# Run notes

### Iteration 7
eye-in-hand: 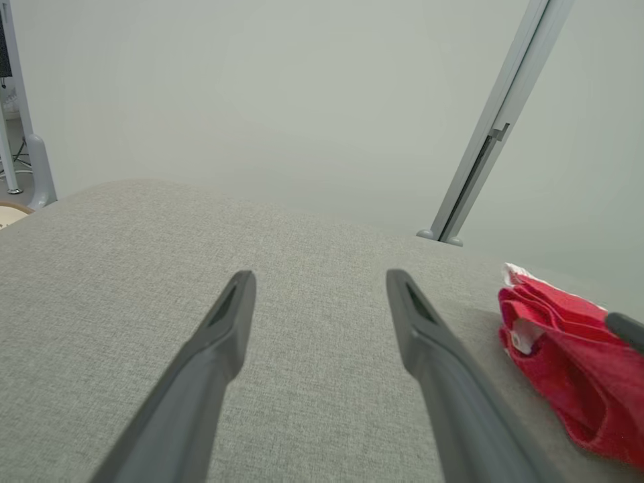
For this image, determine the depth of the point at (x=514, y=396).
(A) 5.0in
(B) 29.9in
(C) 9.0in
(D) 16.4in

(C)

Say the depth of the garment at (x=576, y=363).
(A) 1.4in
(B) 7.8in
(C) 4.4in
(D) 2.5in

(B)

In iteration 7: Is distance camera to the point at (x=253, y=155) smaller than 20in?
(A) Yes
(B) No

(B)


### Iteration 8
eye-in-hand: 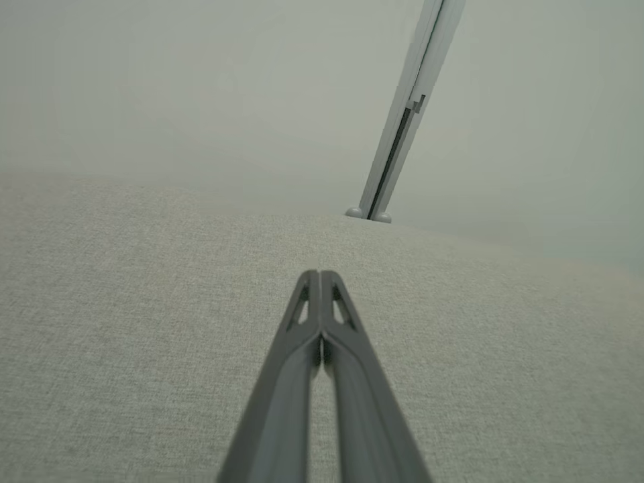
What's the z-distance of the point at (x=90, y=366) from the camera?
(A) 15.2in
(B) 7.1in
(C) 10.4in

(B)

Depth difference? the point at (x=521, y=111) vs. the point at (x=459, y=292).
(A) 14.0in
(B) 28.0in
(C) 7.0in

(A)

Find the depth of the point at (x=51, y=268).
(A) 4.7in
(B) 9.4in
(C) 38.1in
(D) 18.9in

(B)


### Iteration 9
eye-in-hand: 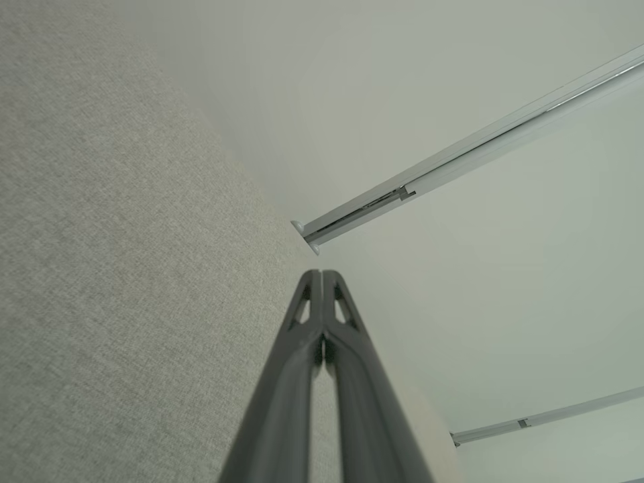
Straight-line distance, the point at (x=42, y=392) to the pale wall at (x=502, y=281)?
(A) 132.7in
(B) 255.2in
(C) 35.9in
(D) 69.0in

(C)

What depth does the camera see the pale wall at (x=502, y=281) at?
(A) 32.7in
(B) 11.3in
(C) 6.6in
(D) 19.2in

(A)

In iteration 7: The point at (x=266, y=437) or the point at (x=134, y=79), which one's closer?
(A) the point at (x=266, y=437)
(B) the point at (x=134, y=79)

(A)

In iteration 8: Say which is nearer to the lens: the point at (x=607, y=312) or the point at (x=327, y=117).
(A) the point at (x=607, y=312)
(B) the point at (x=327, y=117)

(A)

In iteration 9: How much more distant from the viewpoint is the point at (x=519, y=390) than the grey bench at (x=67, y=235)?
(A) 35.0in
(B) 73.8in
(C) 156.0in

(A)

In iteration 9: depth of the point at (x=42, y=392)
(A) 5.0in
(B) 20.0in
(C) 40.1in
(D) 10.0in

(A)

